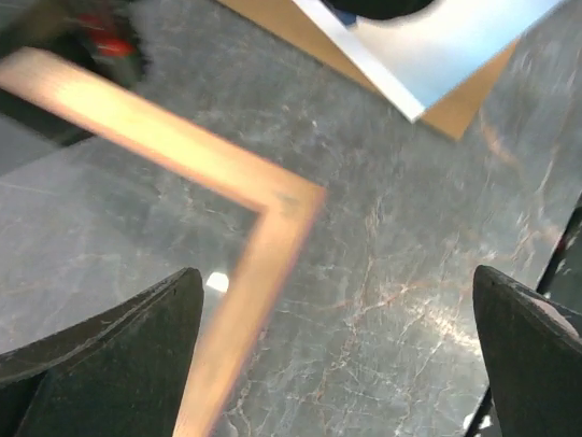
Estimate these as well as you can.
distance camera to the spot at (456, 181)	31.6 cm
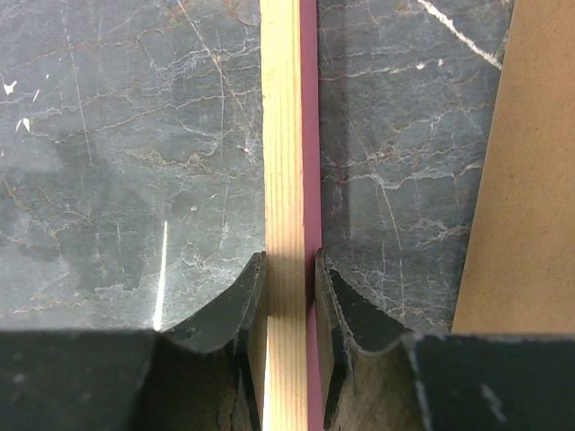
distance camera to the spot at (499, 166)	13.2 cm
